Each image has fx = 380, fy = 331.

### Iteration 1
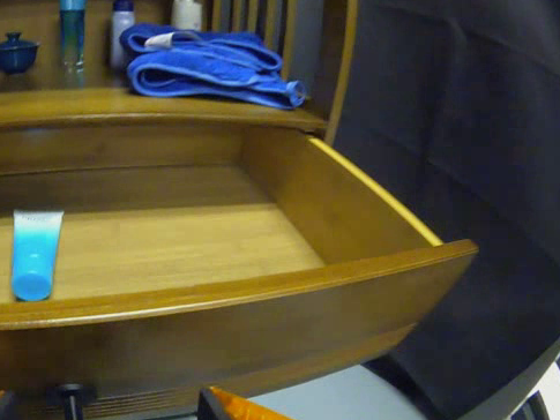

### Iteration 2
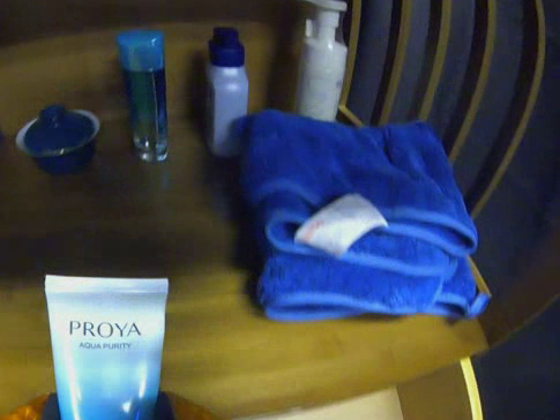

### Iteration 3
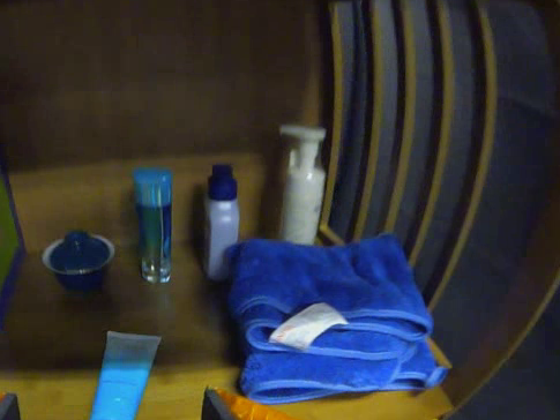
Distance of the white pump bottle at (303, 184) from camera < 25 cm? Nope
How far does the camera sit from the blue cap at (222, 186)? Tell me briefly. That's 38.8 cm.
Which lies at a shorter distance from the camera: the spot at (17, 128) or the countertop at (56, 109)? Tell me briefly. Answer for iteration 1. The spot at (17, 128), by the look of it.
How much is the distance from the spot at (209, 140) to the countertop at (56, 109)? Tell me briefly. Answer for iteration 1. That's roughly 22.2 cm.
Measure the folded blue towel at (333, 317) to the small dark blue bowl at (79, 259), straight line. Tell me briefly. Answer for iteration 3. Just about 25.8 cm.
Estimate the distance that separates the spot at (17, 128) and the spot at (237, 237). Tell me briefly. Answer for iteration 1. It's about 22.9 cm.
